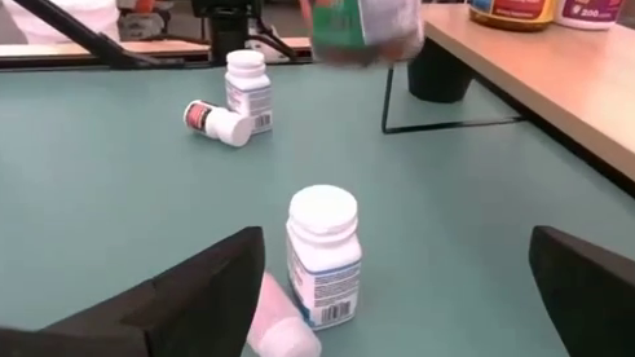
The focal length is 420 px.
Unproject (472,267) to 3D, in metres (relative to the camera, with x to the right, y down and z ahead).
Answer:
(0.121, 0.069, 0.316)

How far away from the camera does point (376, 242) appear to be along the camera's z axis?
1.110ft

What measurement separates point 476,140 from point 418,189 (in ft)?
0.434

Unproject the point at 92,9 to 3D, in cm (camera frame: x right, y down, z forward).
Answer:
(-103.0, -77.8, 200.1)

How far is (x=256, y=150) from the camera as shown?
0.446 meters

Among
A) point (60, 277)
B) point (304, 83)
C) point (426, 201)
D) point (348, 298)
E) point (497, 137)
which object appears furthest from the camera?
point (304, 83)

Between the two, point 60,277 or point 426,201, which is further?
point 426,201

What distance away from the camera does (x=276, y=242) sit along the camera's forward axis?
337mm

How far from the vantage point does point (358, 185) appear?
401 millimetres

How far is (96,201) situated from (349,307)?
24.3cm

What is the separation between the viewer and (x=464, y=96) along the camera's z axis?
0.579 metres

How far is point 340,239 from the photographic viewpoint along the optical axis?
23.6 cm

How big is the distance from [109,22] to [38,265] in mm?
2103

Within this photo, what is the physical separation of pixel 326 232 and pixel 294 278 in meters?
0.046

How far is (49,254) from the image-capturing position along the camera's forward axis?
1.063ft

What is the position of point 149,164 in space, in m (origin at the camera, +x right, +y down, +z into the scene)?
(-0.161, -0.013, 0.421)

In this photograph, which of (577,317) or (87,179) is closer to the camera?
(577,317)

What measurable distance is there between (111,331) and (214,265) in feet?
0.082

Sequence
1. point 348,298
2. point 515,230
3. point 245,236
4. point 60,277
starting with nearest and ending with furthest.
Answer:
point 245,236, point 348,298, point 60,277, point 515,230

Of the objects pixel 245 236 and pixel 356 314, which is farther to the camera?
pixel 356 314

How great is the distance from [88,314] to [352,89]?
1.777 ft

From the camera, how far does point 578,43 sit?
316 mm

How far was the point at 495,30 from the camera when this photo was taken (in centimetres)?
33.8
